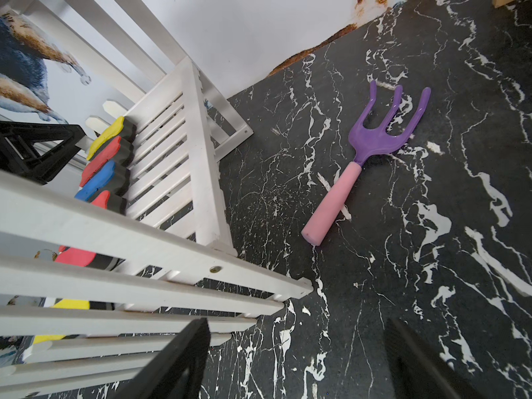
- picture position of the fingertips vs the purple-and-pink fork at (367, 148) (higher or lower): Lower
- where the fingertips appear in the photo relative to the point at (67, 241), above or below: Below
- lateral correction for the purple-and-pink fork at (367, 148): Right
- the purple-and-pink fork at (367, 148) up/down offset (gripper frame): Up: 20 mm
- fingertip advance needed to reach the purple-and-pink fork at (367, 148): 215 mm
